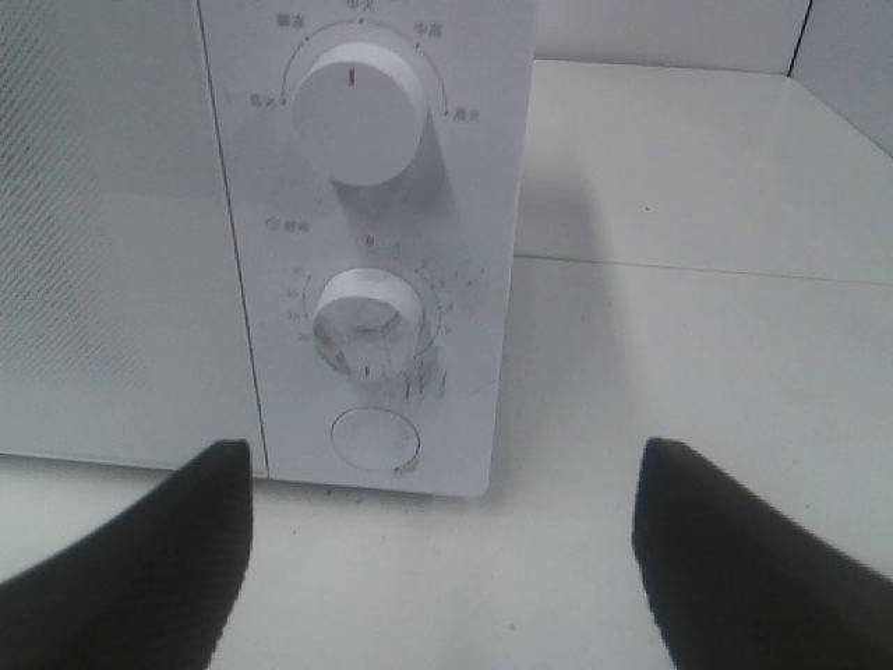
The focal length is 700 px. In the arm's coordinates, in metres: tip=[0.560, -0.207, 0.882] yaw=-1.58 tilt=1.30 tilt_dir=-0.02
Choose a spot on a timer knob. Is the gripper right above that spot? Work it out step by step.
Timer knob: pixel (367, 314)
Where the gripper would land: below the picture
Gap right in the picture ~ -0.021 m
Gap up in the picture ~ 0.103 m
Picture right, in the arm's axes = (cos(yaw), sin(yaw)) = (cos(-1.58), sin(-1.58)) = (-0.009, -1.000)
Picture up, in the arm's axes = (-sin(yaw), cos(yaw)) = (1.000, -0.009)
Move = gap right * picture right + gap up * picture up = -0.021 * (-0.009, -1.000) + 0.103 * (1.000, -0.009) = (0.103, 0.020) m
New position = tip + move = (0.560, -0.207) + (0.103, 0.020) = (0.663, -0.187) m
Length of the move = sqrt(0.103**2 + 0.020**2) = 0.105 m
Lined up (within 0.02 m)? 0.105 >= 0.02, so no
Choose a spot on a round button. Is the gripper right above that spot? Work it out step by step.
Round button: pixel (360, 105)
Where the gripper would land: below the picture
Gap right in the picture ~ -0.023 m
Gap up in the picture ~ 0.108 m
Picture right, in the arm's axes = (cos(yaw), sin(yaw)) = (cos(-1.58), sin(-1.58)) = (-0.009, -1.000)
Picture up, in the arm's axes = (-sin(yaw), cos(yaw)) = (1.000, -0.009)
Move = gap right * picture right + gap up * picture up = -0.023 * (-0.009, -1.000) + 0.108 * (1.000, -0.009) = (0.108, 0.022) m
New position = tip + move = (0.560, -0.207) + (0.108, 0.022) = (0.668, -0.185) m
Length of the move = sqrt(0.108**2 + 0.022**2) = 0.110 m
Lined up (within 0.02 m)? 0.110 >= 0.02, so no
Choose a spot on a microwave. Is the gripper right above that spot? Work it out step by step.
Microwave: pixel (258, 194)
Where the gripper would land: below the picture
Gap right in the picture ~ -0.058 m
Gap up in the picture ~ 0.125 m
Picture right, in the arm's axes = (cos(yaw), sin(yaw)) = (cos(-1.58), sin(-1.58)) = (-0.009, -1.000)
Picture up, in the arm's axes = (-sin(yaw), cos(yaw)) = (1.000, -0.009)
Move = gap right * picture right + gap up * picture up = -0.058 * (-0.009, -1.000) + 0.125 * (1.000, -0.009) = (0.126, 0.057) m
New position = tip + move = (0.560, -0.207) + (0.126, 0.057) = (0.686, -0.150) m
Length of the move = sqrt(0.126**2 + 0.057**2) = 0.138 m
Lined up (within 0.02 m)? 0.138 >= 0.02, so no
